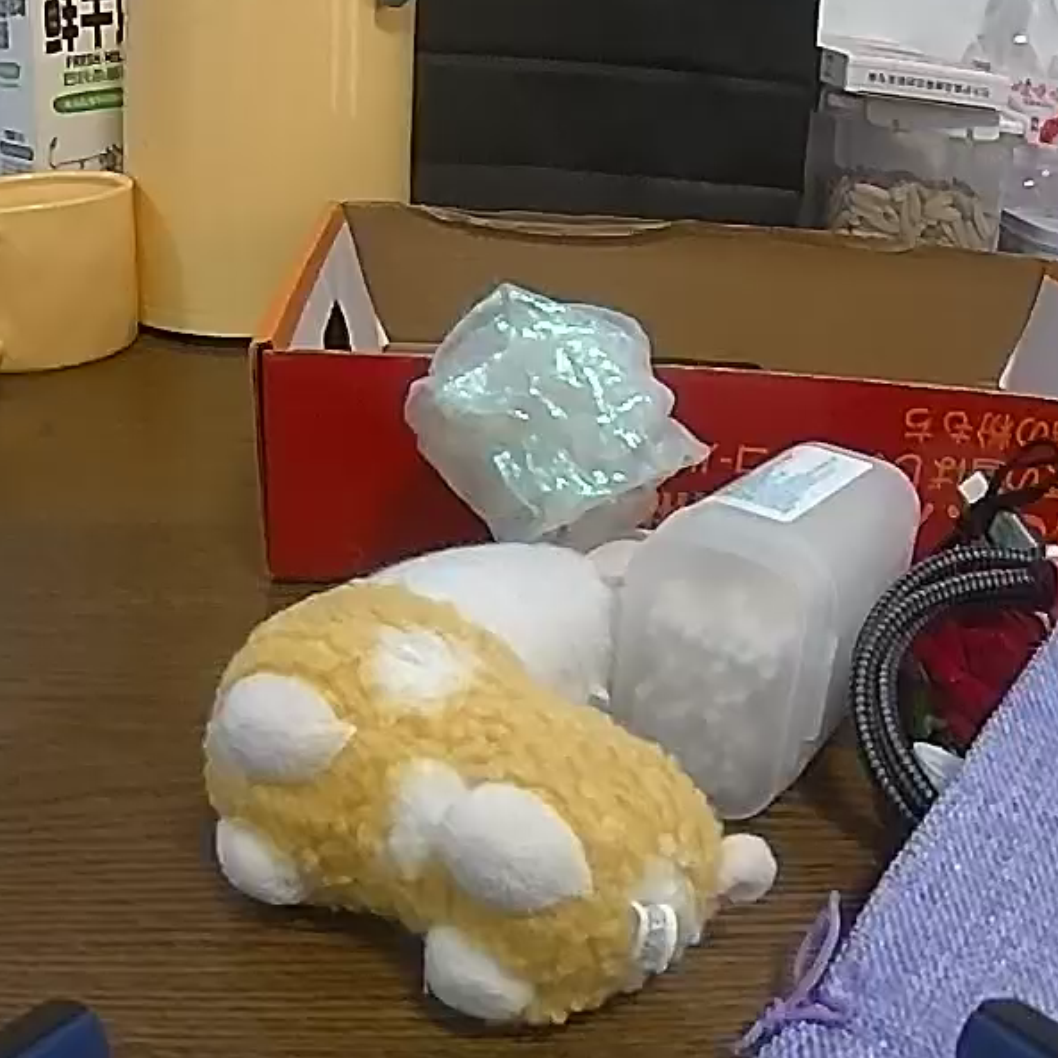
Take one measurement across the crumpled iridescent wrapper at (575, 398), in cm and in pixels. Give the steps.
Actual size ≈ 6.0 cm
Opposite edges: (462, 500), (647, 335)
Size in pixels = √((647 - 462)² + (500 - 335)²) = 248 px
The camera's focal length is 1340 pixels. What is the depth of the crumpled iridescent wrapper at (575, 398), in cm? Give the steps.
Distance = focal length × actual size / size in pixels = 1340 × 6.0 / 248 = 32.4 cm
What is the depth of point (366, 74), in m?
0.55
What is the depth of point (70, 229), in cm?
52.7
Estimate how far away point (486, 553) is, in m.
0.29
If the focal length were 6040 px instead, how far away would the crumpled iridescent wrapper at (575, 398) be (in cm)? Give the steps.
Distance = focal length × actual size / size in pixels = 6040 × 6.0 / 248 = 146.1 cm
